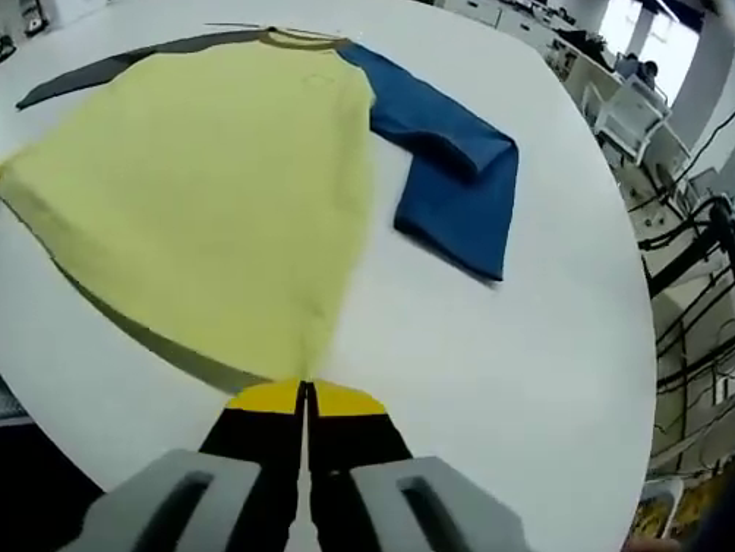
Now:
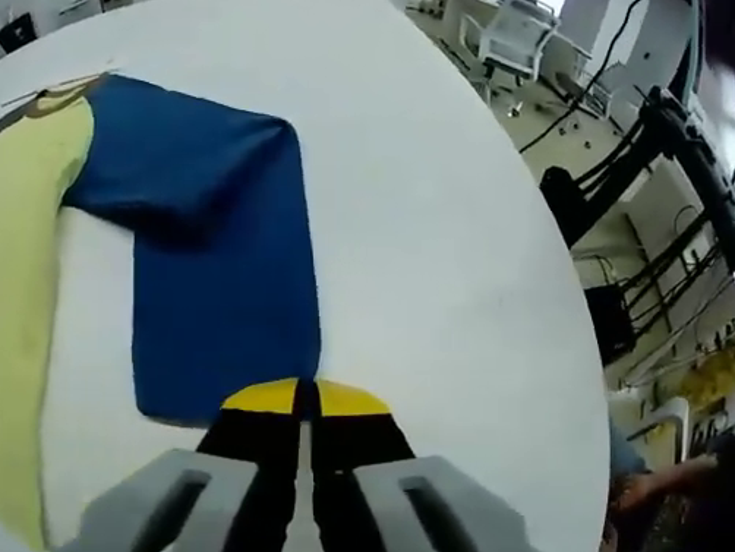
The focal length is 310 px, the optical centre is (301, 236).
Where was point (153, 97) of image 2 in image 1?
[401, 76]
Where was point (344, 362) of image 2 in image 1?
[552, 278]
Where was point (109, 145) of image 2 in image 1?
[385, 97]
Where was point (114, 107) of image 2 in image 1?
[373, 70]
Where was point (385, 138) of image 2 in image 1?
[560, 169]
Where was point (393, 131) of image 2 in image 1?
[563, 166]
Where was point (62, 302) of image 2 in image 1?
[374, 188]
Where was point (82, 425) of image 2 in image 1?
[397, 277]
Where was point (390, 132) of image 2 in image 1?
[562, 167]
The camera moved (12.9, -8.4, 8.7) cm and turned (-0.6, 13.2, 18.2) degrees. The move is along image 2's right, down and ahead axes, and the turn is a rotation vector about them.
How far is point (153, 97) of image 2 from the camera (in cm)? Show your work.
Match in image 1: (401, 76)
Lens distortion: too large to triangulate
Estimated depth ≈ 26.0 cm
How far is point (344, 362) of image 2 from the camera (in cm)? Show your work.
Match in image 1: (552, 278)
Lens distortion: too large to triangulate
Estimated depth ≈ 13.4 cm
